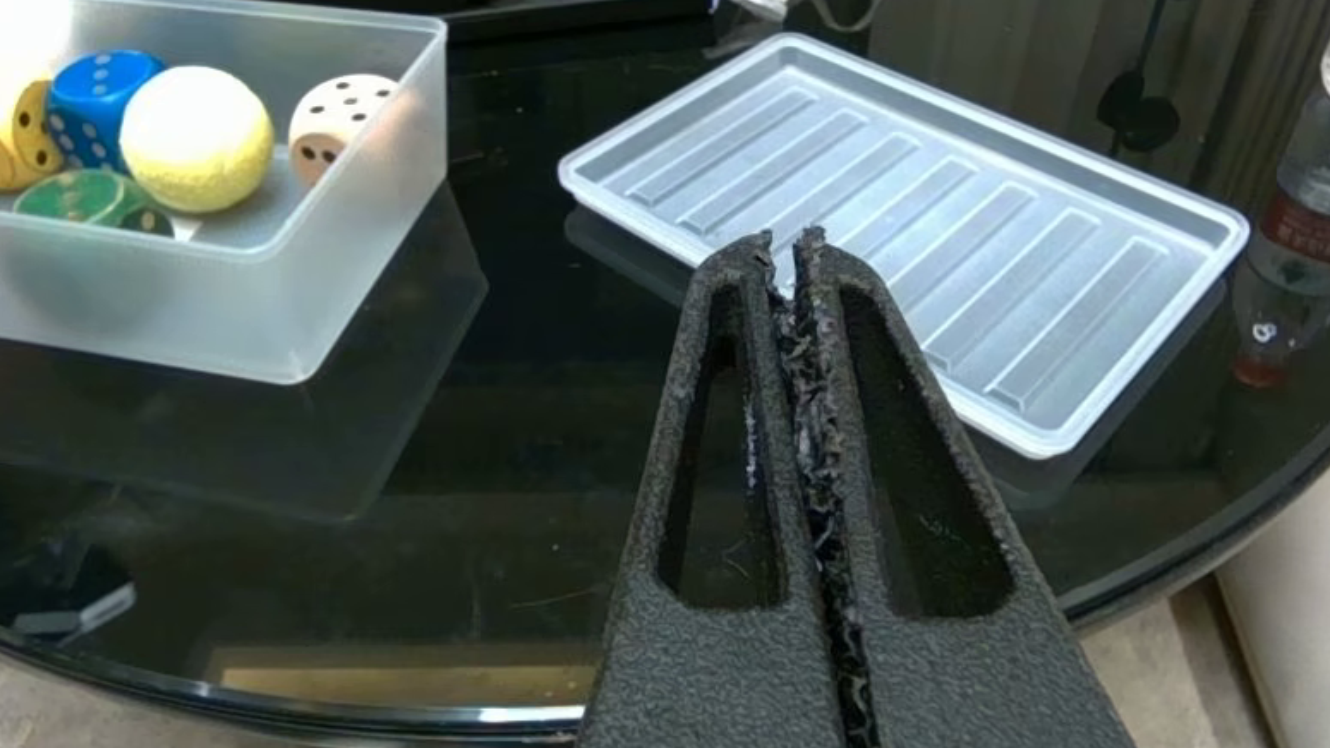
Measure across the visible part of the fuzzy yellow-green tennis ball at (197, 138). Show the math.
Real span ≈ 6.4 cm
Opposite edges: (143, 84), (251, 192)
Span in the image = √((251 − 143)² + (192 − 84)²) = 153 px
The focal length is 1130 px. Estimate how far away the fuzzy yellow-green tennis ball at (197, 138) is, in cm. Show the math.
Depth = focal length × real span ÷ span in the image = 1130 × 6.4 ÷ 153 = 47.3 cm
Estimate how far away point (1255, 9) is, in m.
0.665
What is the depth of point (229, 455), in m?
0.412
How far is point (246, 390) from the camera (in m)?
0.437
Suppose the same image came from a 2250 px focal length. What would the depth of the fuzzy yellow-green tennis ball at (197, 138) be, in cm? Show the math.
Depth = focal length × real span ÷ span in the image = 2250 × 6.4 ÷ 153 = 94.1 cm
